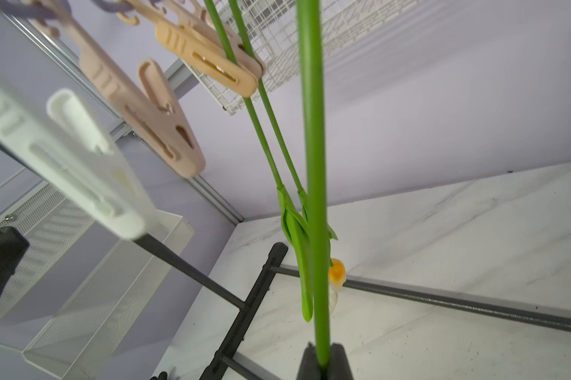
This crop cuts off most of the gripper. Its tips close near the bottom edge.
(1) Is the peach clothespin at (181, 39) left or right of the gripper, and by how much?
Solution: 8.6 cm to the left
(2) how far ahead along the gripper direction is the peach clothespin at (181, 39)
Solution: 11.5 cm
